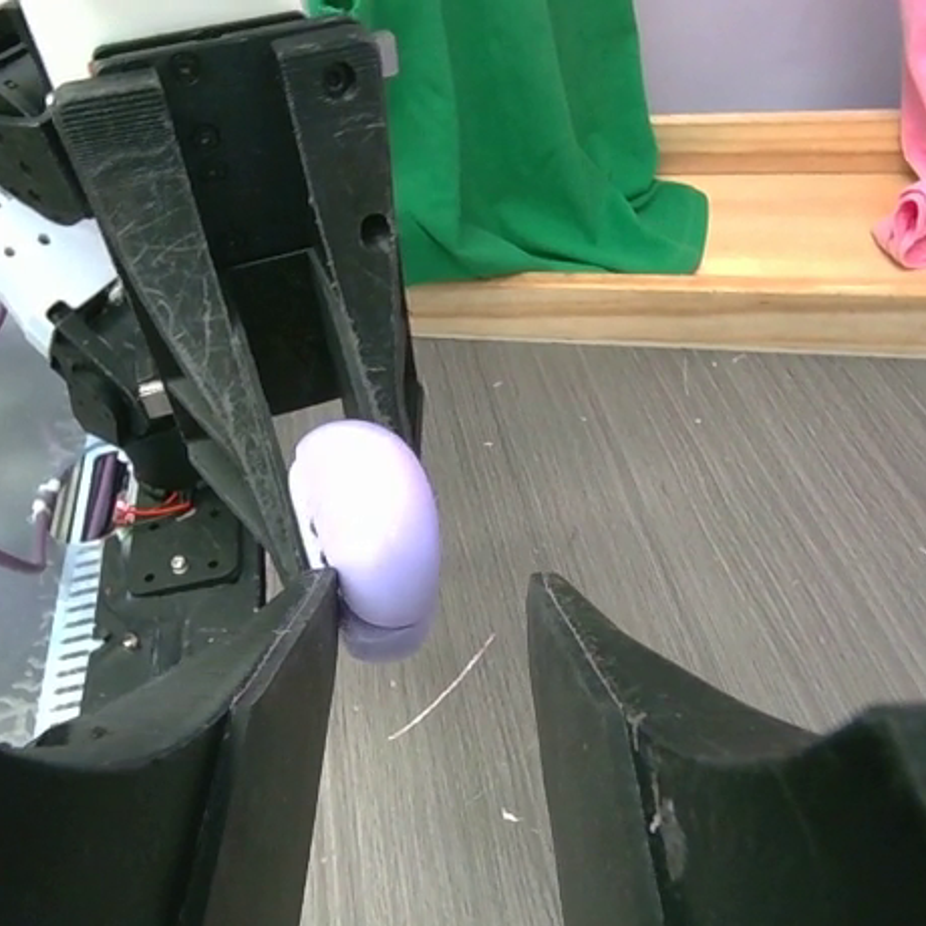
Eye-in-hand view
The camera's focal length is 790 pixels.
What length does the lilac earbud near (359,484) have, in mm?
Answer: around 49 mm
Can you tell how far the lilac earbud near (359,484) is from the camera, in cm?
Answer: around 14.6 cm
